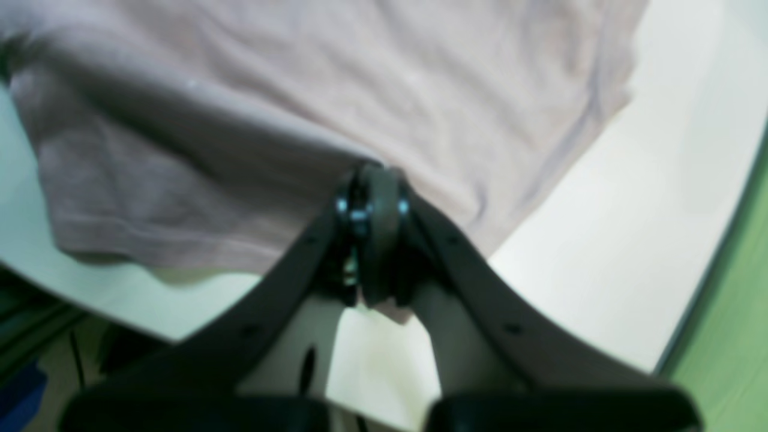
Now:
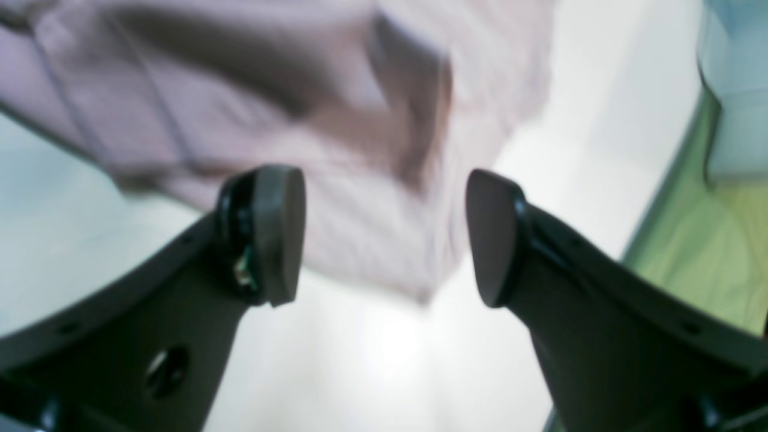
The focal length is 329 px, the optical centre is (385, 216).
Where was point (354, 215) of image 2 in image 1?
[491, 71]
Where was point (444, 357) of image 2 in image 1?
[579, 236]
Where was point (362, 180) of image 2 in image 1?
[499, 32]
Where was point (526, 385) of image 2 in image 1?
[661, 277]
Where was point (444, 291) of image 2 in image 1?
[581, 165]
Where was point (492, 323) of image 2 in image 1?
[630, 206]
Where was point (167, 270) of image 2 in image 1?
on the gripper
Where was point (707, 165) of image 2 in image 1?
out of view
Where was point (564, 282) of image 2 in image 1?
on the gripper
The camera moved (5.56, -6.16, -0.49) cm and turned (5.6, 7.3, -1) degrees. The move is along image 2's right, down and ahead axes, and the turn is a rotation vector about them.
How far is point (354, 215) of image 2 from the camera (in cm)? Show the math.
In image 1: (491, 71)
Lens distortion: small
Corrected for the turn = (491, 71) rotated by (-5.6, -7.3, 1) degrees = (445, 113)
Parallax in y = 113 − 215 = -102 px
Pixels from centre = 113 − 216 = -103 px
Depth = (focal length × move down − pixels from centre × move ahead) ÷ parallax = (329 × (-6.16) − (-103) × (-0.49)) ÷ (-102) = (-2026.64 − 50.47) ÷ (-102) = -2077.11 ÷ (-102) = 20.4 cm
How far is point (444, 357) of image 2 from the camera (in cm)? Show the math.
In image 1: (579, 236)
Lens distortion: small
Corrected for the turn = (579, 236) rotated by (-5.6, -7.3, 1) degrees = (527, 269)
Parallax in y = 269 − 357 = -88 px
Pixels from centre = 269 − 216 = 53 px
Depth = (focal length × move down − pixels from centre × move ahead) ÷ parallax = (329 × (-6.16) − 53 × (-0.49)) ÷ (-88) = (-2026.64 − (-25.97)) ÷ (-88) = -2000.67 ÷ (-88) = 22.7 cm
